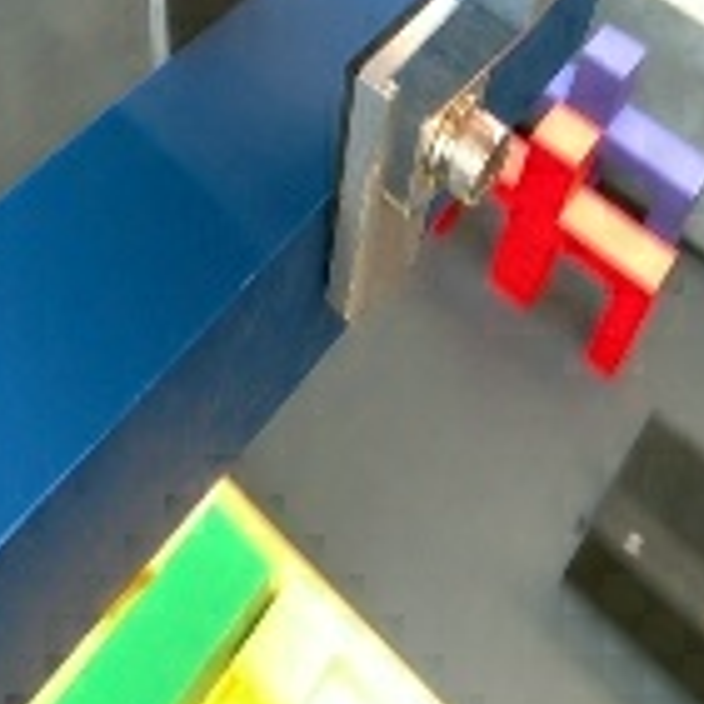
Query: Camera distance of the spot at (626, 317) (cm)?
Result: Approximately 49.9 centimetres.
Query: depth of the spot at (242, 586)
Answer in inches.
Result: Approximately 13.5 inches.
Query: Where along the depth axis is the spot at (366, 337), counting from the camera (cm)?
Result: Approximately 51.9 centimetres.
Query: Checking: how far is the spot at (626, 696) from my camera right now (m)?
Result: Approximately 0.432 metres.
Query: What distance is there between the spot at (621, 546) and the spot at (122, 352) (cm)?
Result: Approximately 35.0 centimetres.
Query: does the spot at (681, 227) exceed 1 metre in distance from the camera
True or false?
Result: False.
